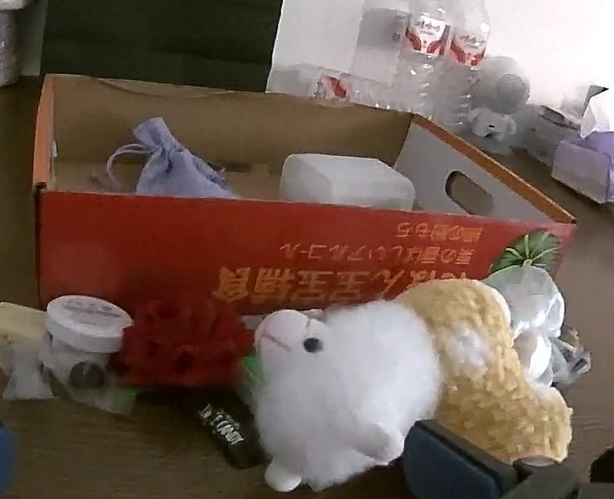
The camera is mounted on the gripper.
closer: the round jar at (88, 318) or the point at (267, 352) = The point at (267, 352).
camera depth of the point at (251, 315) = 0.321 m.
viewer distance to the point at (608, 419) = 0.326 m.
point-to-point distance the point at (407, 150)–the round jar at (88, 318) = 0.384 m.
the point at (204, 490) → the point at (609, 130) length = 0.733 m.
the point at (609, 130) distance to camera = 0.744 m.
